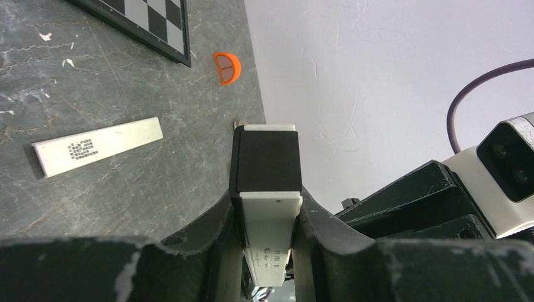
1. Please work out how wide the white labelled strip at (71, 151) is. A rough figure will do. Tell me briefly.
About 28 millimetres.
